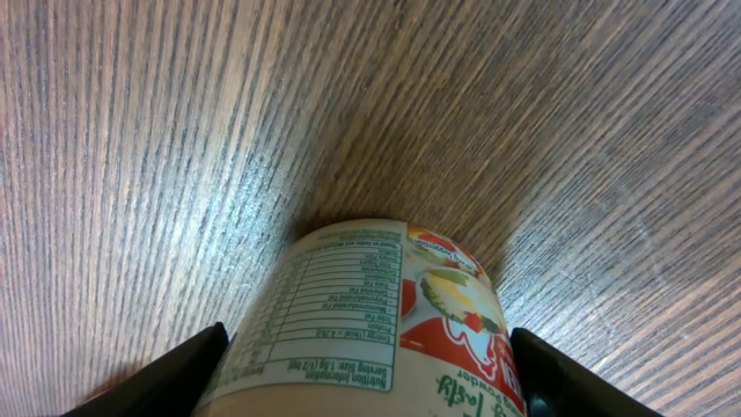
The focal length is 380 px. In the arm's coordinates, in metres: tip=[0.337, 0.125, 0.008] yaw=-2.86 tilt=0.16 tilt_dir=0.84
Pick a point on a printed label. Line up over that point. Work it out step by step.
Printed label: pixel (371, 307)
Going straight down, the gripper lands at: (375, 290)
Error right in the picture ≈ 0.003 m
Error up in the picture ≈ 0.027 m, ignoring height (the point only appears below the landing spot because of the viewpoint)
Picture right, in the arm's axes = (cos(yaw), sin(yaw)) = (cos(-2.86), sin(-2.86)) = (-0.961, -0.278)
Picture up, in the arm's axes = (-sin(yaw), cos(yaw)) = (0.278, -0.961)
Move = error right · picture right + error up · picture up = 0.003 · (-0.961, -0.278) + 0.027 · (0.278, -0.961) = (0.005, -0.027) m
Target = tip + move = (0.337, 0.125) + (0.005, -0.027) = (0.342, 0.098) m
Distance to move = √(0.005² + (-0.027)²) = 0.027 m
Lined up before moving (within 0.02 m)? 0.027 ≥ 0.02, so no
